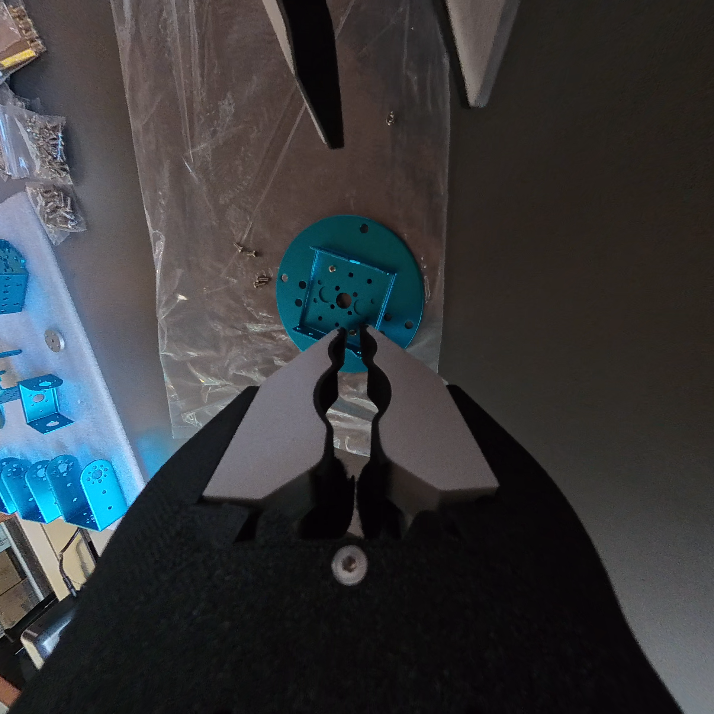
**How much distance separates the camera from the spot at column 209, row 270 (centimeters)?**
18.4 centimeters.

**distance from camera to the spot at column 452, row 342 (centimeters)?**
That's 14.6 centimeters.

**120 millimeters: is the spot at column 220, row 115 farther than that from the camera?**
Yes.

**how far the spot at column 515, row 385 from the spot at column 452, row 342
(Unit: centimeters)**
Around 3.5 centimeters.

